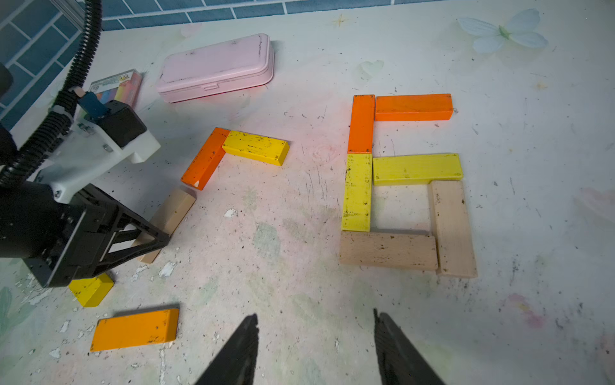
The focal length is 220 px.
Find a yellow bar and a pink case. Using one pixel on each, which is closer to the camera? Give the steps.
Yellow bar: at (357, 191), depth ≈ 23.8 cm
Pink case: at (229, 66), depth ≈ 34.6 cm
Comparison: 23.8 < 34.6
Answer: yellow bar
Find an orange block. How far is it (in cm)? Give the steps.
Location: (404, 107)
Edges: (413, 95), (414, 120)
Apparent size = √((414 − 413)² + (120 − 95)²) = 25 px
True size ≈ 3.1 cm
Distance = focal length × true size / apparent size = 220 × 3.1 / 25 = 27.3 cm
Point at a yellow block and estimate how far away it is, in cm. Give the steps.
Location: (413, 169)
Edges: (417, 155), (418, 184)
Apparent size = √((418 − 417)² + (184 − 155)²) = 29 px
True size ≈ 3.1 cm
Distance = focal length × true size / apparent size = 220 × 3.1 / 29 = 23.5 cm
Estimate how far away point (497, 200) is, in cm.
22.2
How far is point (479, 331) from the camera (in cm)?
18.3
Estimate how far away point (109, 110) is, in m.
0.190
